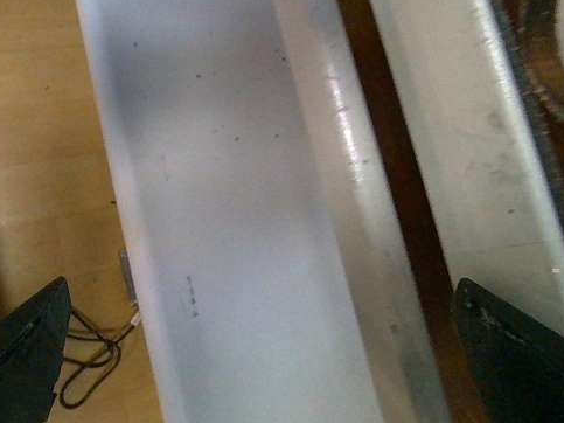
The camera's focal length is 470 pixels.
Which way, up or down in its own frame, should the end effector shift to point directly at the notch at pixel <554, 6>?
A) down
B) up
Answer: B
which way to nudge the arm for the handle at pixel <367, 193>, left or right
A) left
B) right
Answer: B
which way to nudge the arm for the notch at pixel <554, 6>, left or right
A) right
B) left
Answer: A
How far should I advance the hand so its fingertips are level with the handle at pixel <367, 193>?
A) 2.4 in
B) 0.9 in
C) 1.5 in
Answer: B
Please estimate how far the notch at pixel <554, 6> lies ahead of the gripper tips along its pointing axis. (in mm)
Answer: 17 mm.
